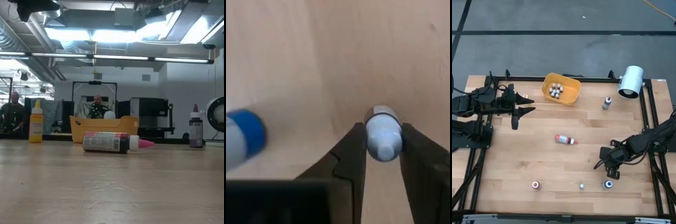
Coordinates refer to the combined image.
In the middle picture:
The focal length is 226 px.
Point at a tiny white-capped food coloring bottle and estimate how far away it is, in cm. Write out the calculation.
Location: (383, 134)
Edge pixels: (367, 134), (401, 132)
Apparent size = √((401 − 367)² + (134 − 132)²) = 34 px
True size ≈ 1.5 cm
Distance from the camera = focal length × true size / apparent size = 226 × 1.5 / 34 = 10.0 cm
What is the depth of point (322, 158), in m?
0.070
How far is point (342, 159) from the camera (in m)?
0.069
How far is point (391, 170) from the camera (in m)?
0.137
